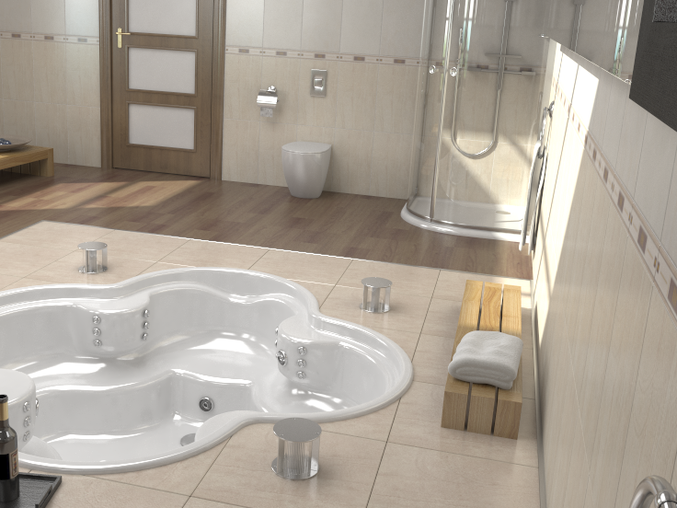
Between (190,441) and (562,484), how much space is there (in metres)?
2.19

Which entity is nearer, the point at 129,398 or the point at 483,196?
the point at 129,398

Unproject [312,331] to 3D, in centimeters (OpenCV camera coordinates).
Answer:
(-12, 36, 375)

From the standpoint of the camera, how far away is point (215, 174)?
21.5ft

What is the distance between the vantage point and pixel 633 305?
1402 millimetres

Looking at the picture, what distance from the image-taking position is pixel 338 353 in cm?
367

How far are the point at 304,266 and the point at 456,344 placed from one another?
4.84ft

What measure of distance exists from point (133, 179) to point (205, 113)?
0.78 m

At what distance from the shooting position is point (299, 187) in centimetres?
604

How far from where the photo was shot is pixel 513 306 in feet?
12.1

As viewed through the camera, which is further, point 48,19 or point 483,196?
point 48,19

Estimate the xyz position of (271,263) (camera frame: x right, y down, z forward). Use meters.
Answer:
(-0.37, 0.05, 4.54)

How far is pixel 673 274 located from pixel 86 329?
3233mm

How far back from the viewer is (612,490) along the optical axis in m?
1.41

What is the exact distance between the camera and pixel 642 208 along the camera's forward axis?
1420mm

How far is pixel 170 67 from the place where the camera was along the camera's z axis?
6441 mm

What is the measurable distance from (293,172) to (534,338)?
2715 millimetres

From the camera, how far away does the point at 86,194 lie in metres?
5.82

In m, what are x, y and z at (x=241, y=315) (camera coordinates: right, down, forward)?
(-0.52, 0.32, 4.32)

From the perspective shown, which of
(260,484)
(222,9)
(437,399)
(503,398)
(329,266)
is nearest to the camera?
(260,484)

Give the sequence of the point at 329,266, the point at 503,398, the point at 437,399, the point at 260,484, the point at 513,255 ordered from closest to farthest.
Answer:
the point at 260,484
the point at 503,398
the point at 437,399
the point at 329,266
the point at 513,255

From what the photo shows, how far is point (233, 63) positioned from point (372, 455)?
4312 mm

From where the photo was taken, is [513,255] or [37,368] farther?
[513,255]
